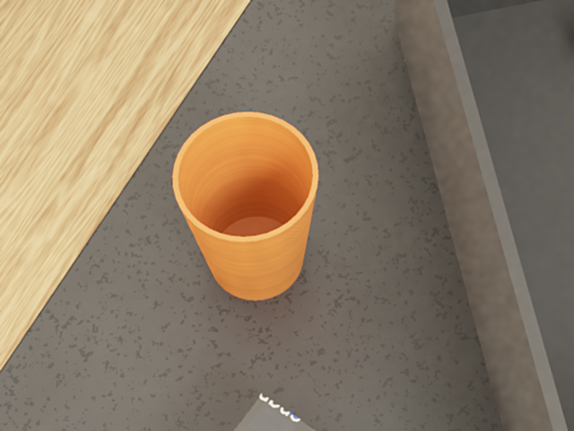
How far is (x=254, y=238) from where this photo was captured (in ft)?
3.611

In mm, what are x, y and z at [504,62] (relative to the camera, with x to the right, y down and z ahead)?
(140, -99, 1267)

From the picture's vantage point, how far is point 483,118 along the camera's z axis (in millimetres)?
1250

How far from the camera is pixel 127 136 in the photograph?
7.606ft

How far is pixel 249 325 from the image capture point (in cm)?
119.7

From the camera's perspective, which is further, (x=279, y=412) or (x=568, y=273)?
(x=568, y=273)

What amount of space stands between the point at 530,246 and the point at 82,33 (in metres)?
1.264

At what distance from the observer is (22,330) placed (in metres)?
2.215

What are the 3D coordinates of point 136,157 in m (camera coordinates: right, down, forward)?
(-0.177, -0.068, 2.306)

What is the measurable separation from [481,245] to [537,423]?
0.395 ft

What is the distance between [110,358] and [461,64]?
0.289 meters

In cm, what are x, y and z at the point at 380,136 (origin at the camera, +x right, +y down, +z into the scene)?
(6.0, -5.1, 125.1)

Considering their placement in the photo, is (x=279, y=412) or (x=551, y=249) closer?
(x=279, y=412)

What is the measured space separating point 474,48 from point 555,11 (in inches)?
2.37

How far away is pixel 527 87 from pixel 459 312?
6.37 inches

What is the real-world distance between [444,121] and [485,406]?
171 mm

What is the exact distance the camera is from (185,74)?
2.352m

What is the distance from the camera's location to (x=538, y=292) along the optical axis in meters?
1.195

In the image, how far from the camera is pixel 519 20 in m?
1.281

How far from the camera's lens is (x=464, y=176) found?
111.3cm

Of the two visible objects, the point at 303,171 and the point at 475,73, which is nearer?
the point at 303,171
